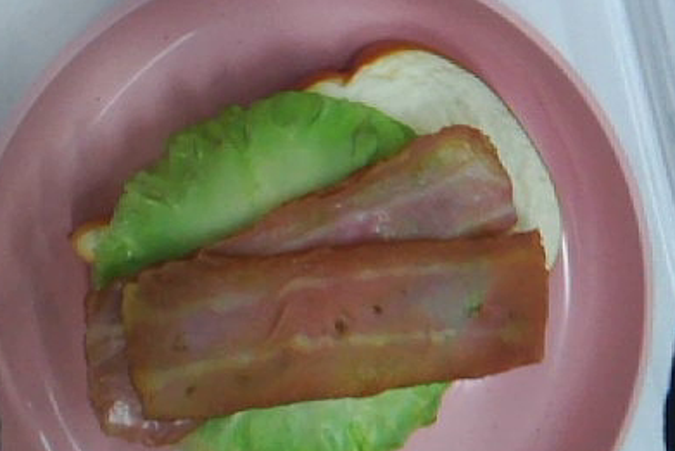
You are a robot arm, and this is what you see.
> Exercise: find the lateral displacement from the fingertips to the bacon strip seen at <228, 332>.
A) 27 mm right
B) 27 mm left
B)
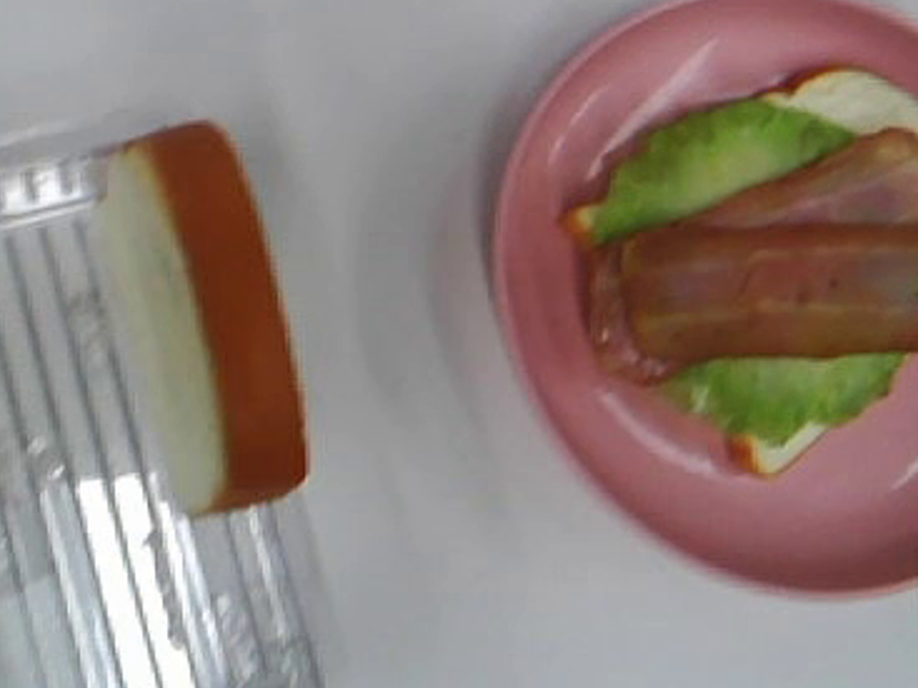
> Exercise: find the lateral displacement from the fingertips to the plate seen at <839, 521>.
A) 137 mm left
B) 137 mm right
B)
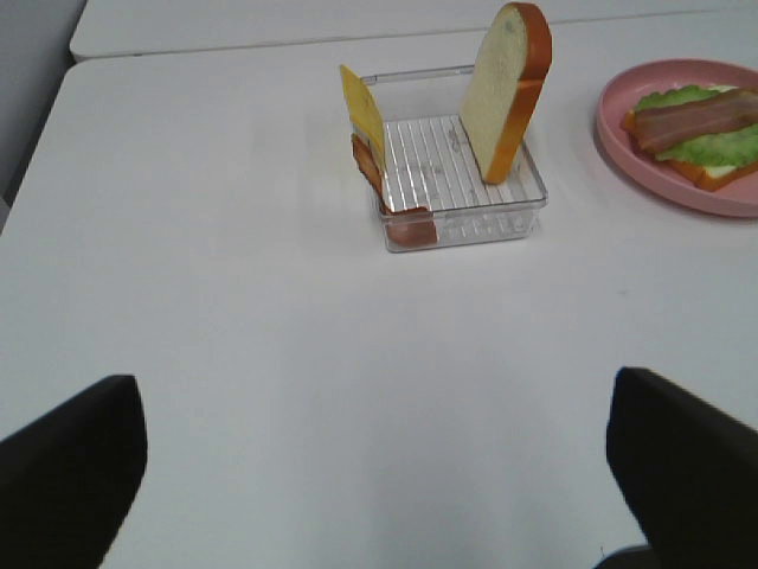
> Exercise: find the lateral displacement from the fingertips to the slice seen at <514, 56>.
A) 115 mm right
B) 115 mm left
A)
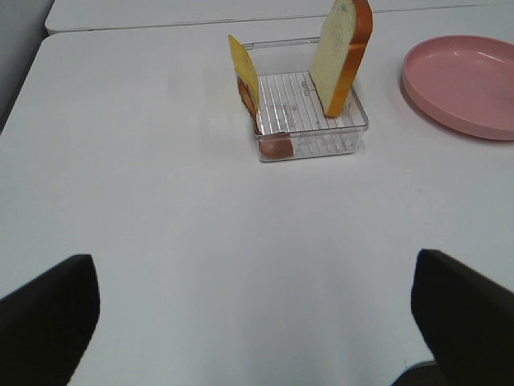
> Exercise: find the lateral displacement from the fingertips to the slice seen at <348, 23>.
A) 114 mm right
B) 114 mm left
A)
